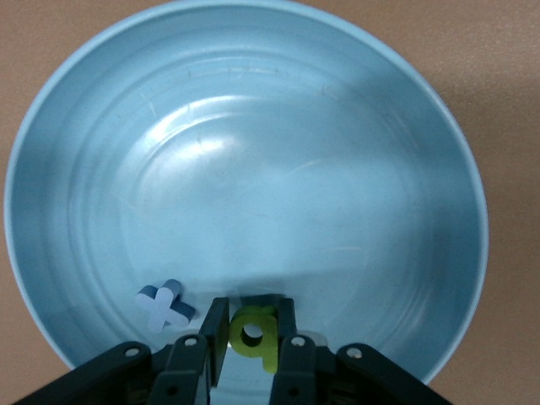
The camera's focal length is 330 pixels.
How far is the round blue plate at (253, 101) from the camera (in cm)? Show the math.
Physical size ≈ 18.6 cm
Opposite edges: (7, 176), (484, 197)
Apparent size = √((484 - 7)² + (197 - 176)²) = 477 px
Distance = focal length · physical size / apparent size = 330 · 18.6 / 477 = 12.9 cm
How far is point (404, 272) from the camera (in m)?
0.148
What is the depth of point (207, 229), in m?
0.156
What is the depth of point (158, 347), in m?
0.174
